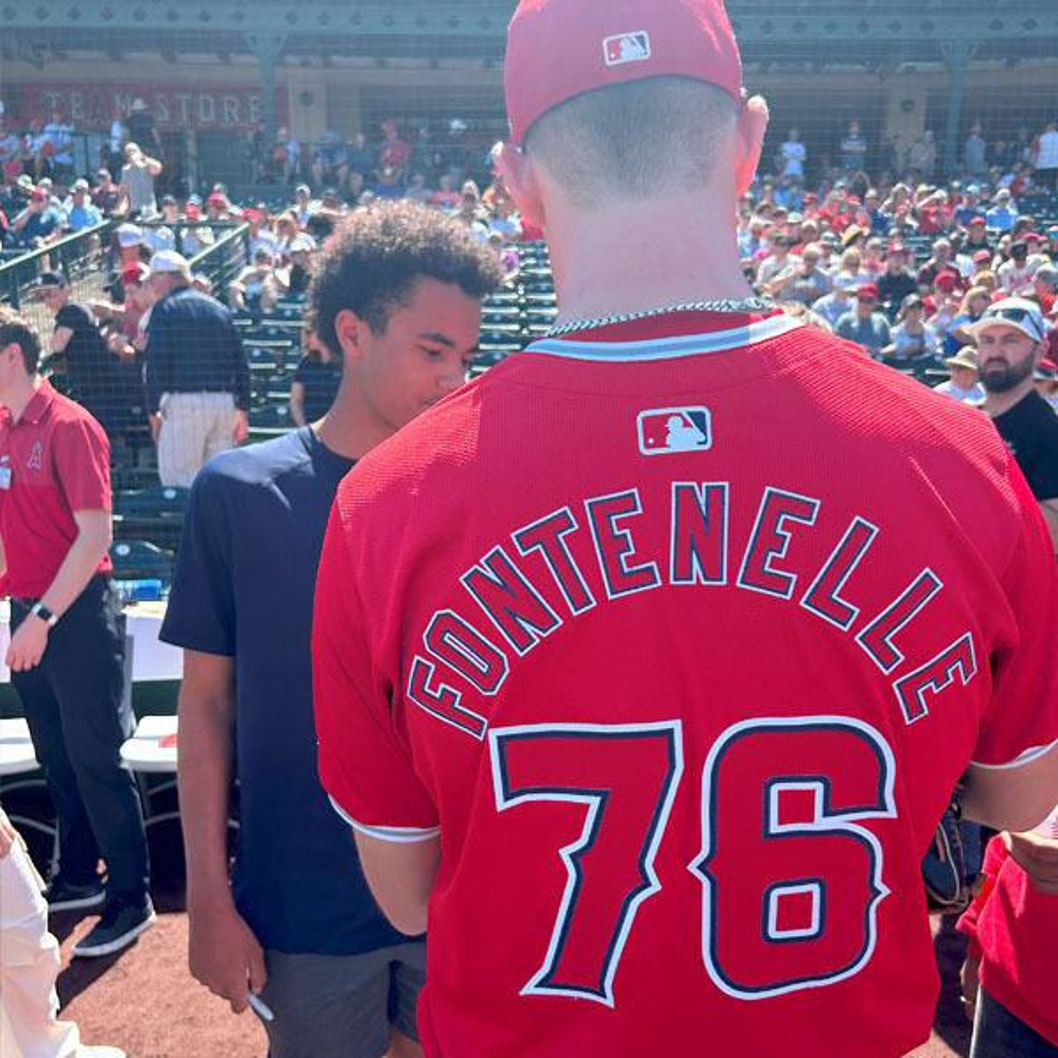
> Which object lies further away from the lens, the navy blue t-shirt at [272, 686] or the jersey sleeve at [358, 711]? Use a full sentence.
Depth comparison of the navy blue t-shirt at [272, 686] and the jersey sleeve at [358, 711]: the farther is the navy blue t-shirt.
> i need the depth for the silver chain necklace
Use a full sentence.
From where the picture was taken, the silver chain necklace is about 4.8 ft away.
